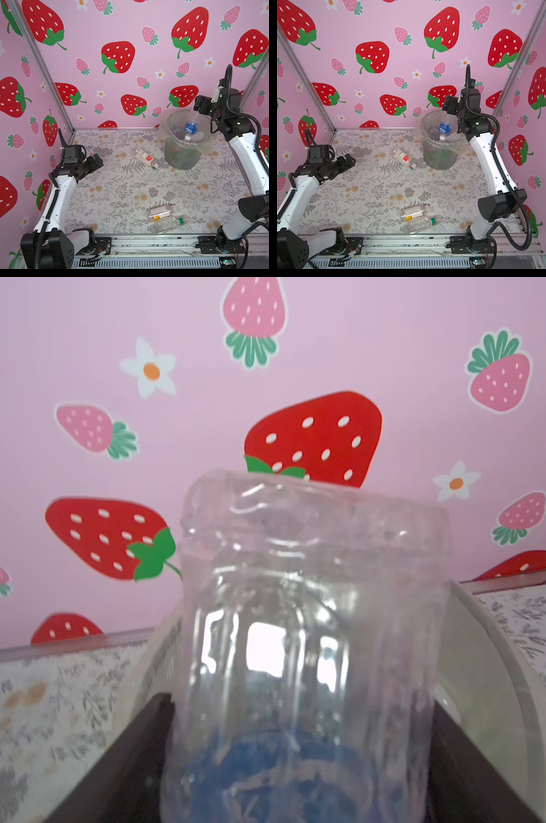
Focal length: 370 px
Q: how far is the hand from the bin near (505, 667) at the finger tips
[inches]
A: Roughly 8 inches
